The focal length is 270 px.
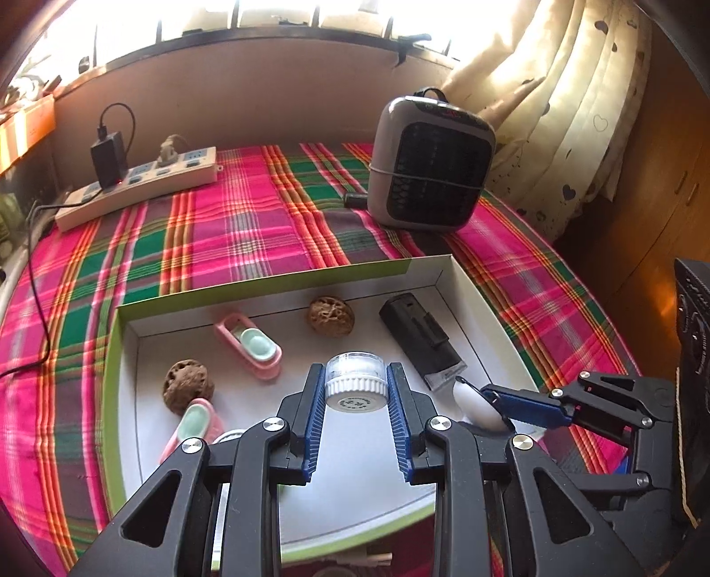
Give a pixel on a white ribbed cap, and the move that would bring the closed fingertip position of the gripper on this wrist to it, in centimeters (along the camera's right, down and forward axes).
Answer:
(355, 380), offset (0.1, -0.5, -2.7)

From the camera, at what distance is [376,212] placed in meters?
0.252

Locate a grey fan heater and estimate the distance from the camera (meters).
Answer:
[433,162], 0.210 meters

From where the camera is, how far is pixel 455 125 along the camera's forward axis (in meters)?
0.186

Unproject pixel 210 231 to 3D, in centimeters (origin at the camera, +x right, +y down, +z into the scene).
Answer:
(-13.5, -6.6, 22.4)

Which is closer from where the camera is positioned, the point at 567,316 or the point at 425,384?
the point at 425,384

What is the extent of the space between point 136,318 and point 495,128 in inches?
23.40

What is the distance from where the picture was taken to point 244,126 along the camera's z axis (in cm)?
38.1

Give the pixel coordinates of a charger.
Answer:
(109, 159)

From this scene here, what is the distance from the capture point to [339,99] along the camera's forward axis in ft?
1.310

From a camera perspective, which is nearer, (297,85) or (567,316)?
(567,316)

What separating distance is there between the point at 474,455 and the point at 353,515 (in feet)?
0.295

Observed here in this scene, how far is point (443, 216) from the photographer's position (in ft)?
0.829

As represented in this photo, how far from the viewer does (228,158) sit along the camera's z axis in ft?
1.096

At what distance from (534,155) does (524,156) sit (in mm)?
30

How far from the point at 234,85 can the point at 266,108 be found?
76 mm

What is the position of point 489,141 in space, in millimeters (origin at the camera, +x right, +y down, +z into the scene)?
(123, -147, 197)

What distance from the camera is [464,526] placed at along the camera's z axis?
0.132ft

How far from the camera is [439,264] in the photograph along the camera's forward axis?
0.202 m

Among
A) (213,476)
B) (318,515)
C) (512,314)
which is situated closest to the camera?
(213,476)
